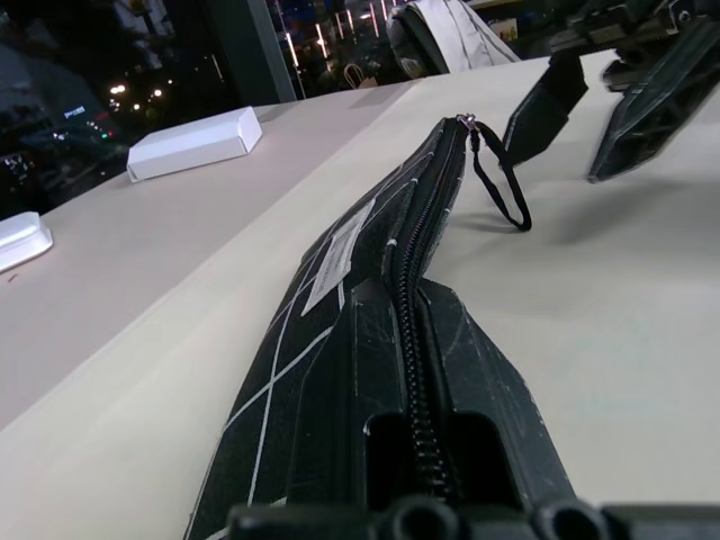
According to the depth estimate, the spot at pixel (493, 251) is nine inches from the camera.
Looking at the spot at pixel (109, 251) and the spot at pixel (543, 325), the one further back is the spot at pixel (109, 251).
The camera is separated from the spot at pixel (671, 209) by nine inches.
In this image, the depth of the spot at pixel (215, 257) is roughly thirteen inches.
